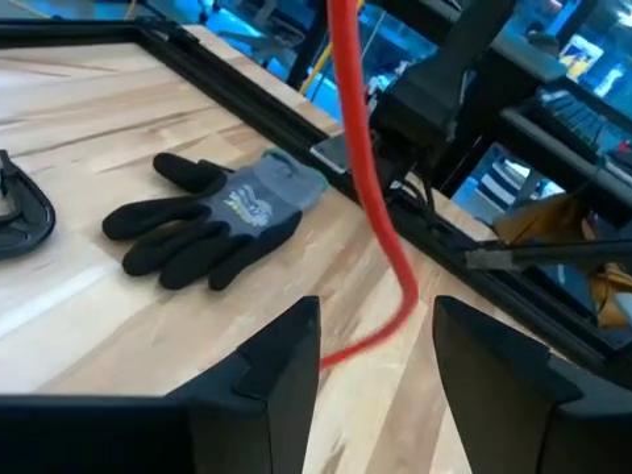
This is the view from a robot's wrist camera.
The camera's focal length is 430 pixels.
Q1. Please identify which of the surface at (370, 421) and the surface at (302, 329) is nearest the camera.
A1. The surface at (302, 329)

Q2. How far away does the surface at (158, 133) sit from the point where this was shot?
A2. 44.2 cm

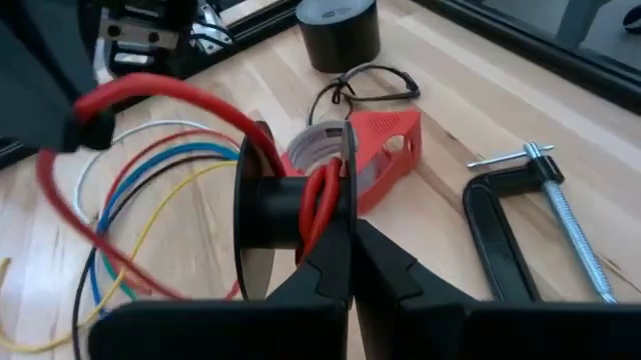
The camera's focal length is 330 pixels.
Q3. Please identify which of the surface at (478, 243) and the surface at (225, 54) is nearest the camera.
A3. The surface at (478, 243)

Q4. How far away does the surface at (632, 210) sit from the point where this was shot?
A4. 25.1 cm

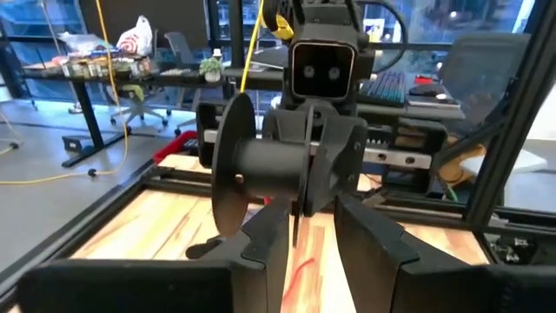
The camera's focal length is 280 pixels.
Q5. Please identify which of the surface at (386, 152) and the surface at (43, 209) is nearest the camera.
A5. The surface at (386, 152)

Q6. How far away does the surface at (145, 49) sit from the point where this was shot?
A6. 300.7 cm

